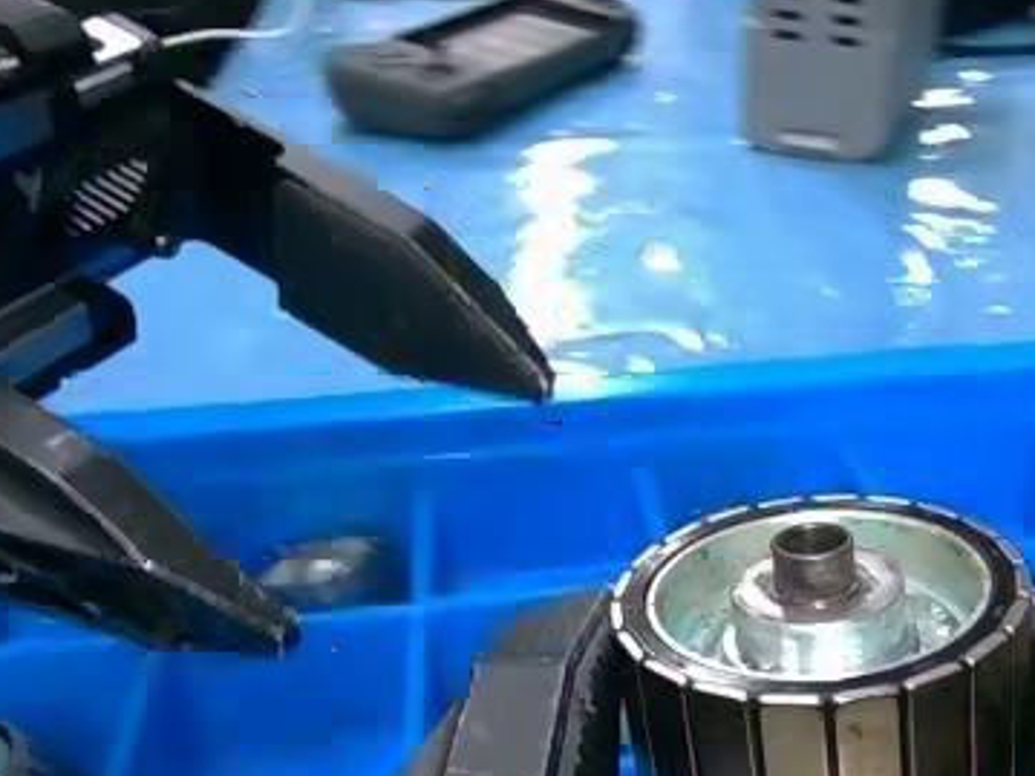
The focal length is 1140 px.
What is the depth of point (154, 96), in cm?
17.0
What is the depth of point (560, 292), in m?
0.45
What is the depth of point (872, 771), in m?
0.08
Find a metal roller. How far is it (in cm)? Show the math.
Position in the image: (825, 685)
Opposite edges: (635, 702), (1019, 702)
Span in pixels = 1019 - 635 = 384 px
Actual span ≈ 2.9 cm
Depth = focal length · actual span / span in pixels = 1140 · 2.9 / 384 = 8.6 cm
